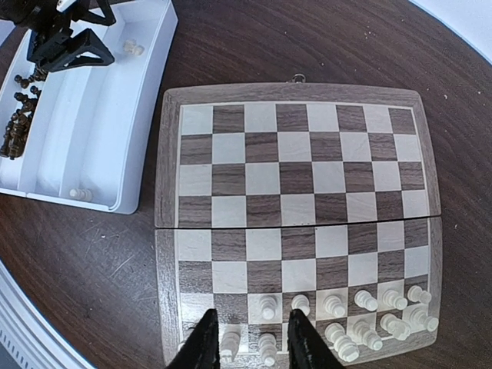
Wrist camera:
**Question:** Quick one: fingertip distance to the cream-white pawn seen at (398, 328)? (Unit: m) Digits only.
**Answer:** 0.170

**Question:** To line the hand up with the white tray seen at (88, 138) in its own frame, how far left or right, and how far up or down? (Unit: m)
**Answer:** left 0.197, up 0.027

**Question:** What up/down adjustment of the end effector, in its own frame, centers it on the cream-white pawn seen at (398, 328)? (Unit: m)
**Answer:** down 0.101

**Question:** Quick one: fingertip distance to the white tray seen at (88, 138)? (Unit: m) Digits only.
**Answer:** 0.285

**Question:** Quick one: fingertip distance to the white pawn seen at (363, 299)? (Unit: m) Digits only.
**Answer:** 0.155

